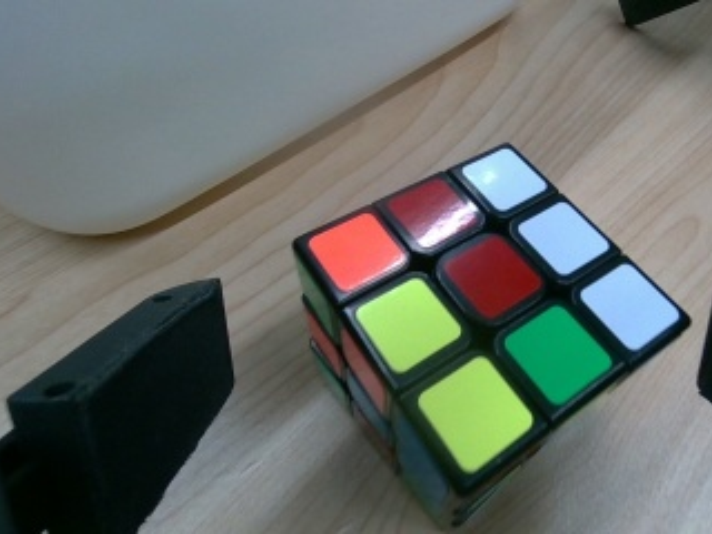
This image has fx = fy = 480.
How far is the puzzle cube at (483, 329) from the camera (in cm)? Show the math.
True size ≈ 5.4 cm
Opposite edges: (374, 204), (563, 420)
Size in the image = √((563 - 374)² + (420 - 204)²) = 287 px
Depth = focal length · true size / size in the image = 480 · 5.4 / 287 = 9.0 cm
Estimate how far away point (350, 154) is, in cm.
18.6
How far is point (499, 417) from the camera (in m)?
0.077
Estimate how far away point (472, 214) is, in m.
0.100
